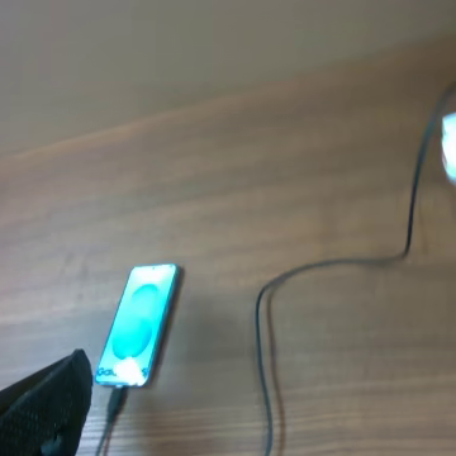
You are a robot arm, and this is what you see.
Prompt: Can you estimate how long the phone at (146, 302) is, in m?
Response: 0.143m

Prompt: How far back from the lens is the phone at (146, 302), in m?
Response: 0.483m

